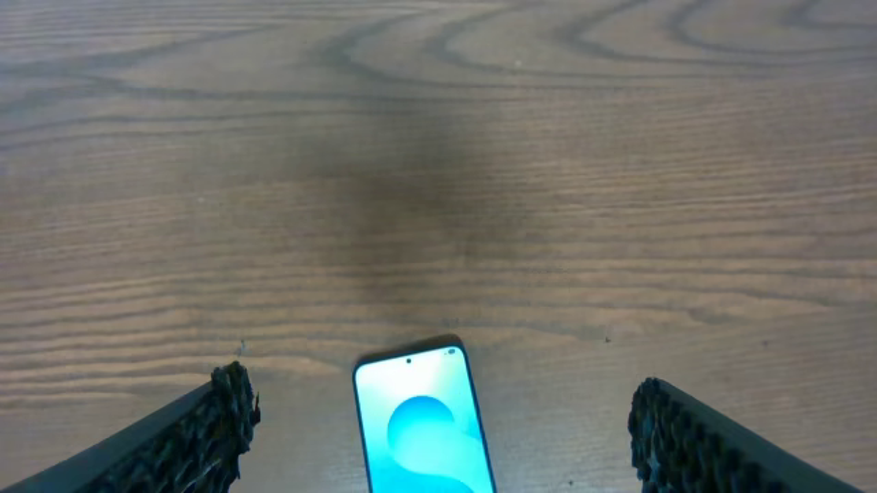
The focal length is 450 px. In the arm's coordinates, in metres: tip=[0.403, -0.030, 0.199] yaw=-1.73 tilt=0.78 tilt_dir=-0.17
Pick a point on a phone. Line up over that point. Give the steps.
Phone: pixel (425, 443)
Going straight down, the gripper lands at: (434, 397)
Gap right in the picture ≈ -0.006 m
Gap up in the picture ≈ -0.027 m
Picture right, in the arm's axes = (cos(yaw), sin(yaw)) = (cos(-1.73), sin(-1.73)) = (-0.159, -0.987)
Picture up, in the arm's axes = (-sin(yaw), cos(yaw)) = (0.987, -0.159)
Move = gap right × picture right + gap up × picture up = -0.006 × (-0.159, -0.987) + (-0.027) × (0.987, -0.159) = (-0.026, 0.010) m
Target = tip + move = (0.403, -0.030) + (-0.026, 0.010) = (0.377, -0.020) m
Distance to move = √((-0.026)² + 0.010²) = 0.028 m
Lined up before the move (within 0.02 m)? 0.028 ≥ 0.02, so no
